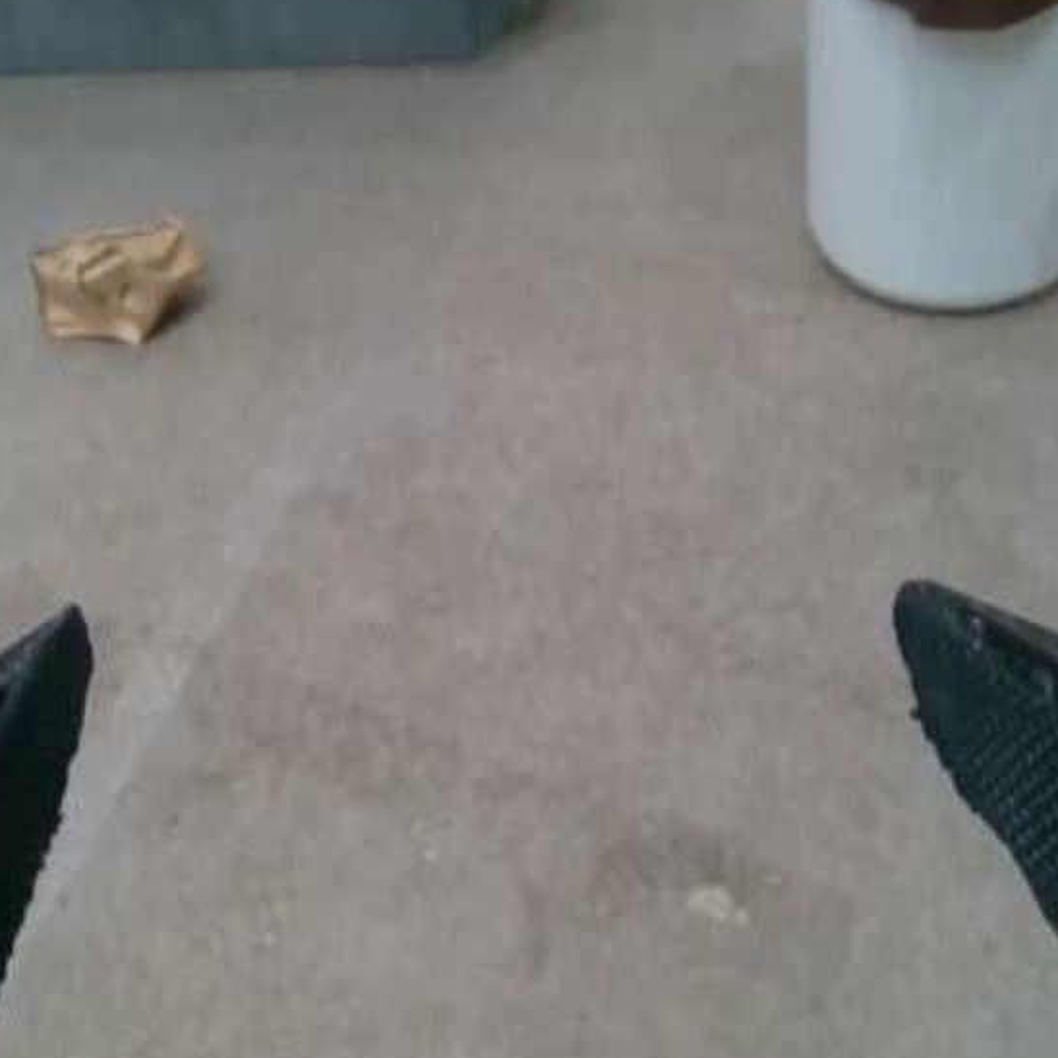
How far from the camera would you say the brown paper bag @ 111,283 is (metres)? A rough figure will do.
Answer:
The brown paper bag @ 111,283 sits about 0.90 m away.
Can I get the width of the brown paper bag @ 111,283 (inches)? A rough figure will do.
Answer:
Roughly 4 in.
